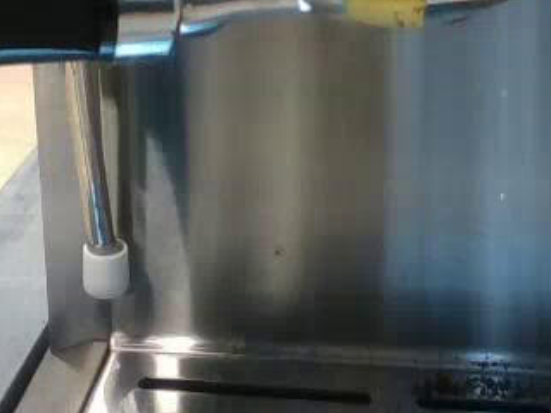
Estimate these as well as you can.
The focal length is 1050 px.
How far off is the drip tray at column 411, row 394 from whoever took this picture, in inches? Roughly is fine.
12 in
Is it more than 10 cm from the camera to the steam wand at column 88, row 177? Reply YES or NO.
YES
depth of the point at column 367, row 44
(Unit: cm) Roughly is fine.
27 cm
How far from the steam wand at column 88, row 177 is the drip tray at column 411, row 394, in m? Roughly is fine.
0.11 m
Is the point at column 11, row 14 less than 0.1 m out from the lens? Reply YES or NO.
NO
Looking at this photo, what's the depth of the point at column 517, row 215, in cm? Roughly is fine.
29 cm
